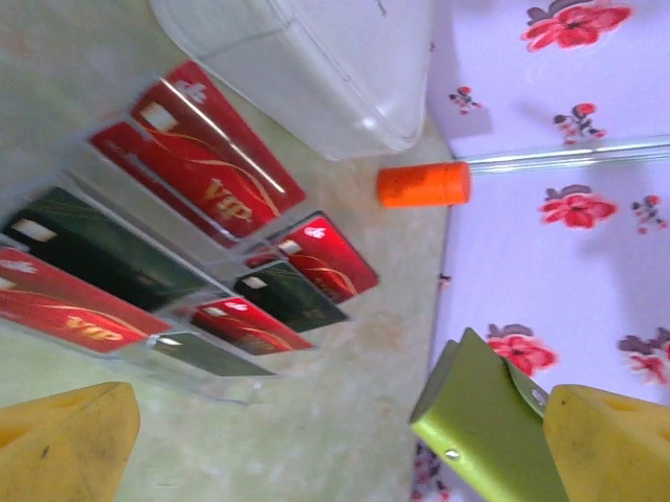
What's the camera depth reading for the spot at pixel (477,387)?

Approximately 21.8 cm.

How much farther than the spot at pixel (171,129) is the spot at pixel (369,176) from the camera?

Approximately 34.9 cm.

For this image, determine the depth of the spot at pixel (271,208).

Approximately 21.7 cm.

